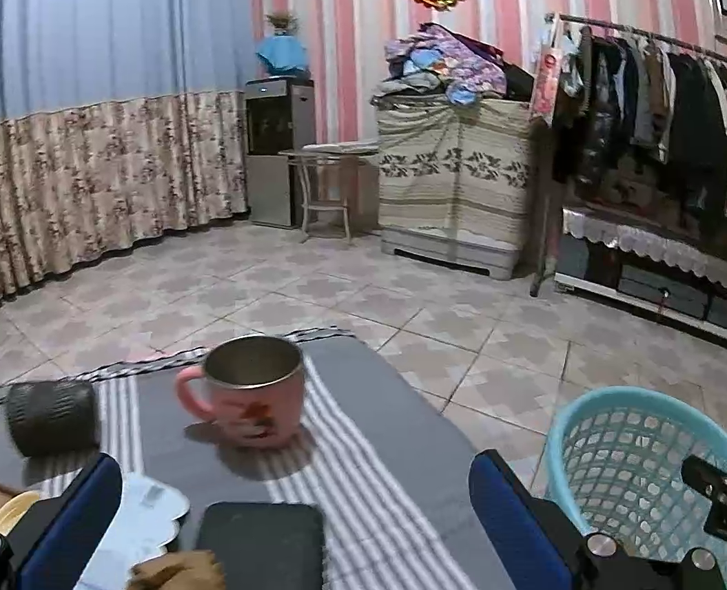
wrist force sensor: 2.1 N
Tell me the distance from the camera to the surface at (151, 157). About 2.30 m.
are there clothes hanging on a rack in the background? Yes, clothes are hanging on a rack at the upper right.
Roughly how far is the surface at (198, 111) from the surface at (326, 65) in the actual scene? Straight line: 0.90 m.
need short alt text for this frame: Gripper view of a cluttered home room
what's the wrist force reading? 2.1 N
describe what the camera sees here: A gripper's view over a grey striped cloth holding several small items, in a tiled room with curtains, a clothes rack and a covered cabinet piled with fabric.
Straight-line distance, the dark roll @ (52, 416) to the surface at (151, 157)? They're about 2.49 m apart.
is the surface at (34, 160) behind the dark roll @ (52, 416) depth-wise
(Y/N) Y
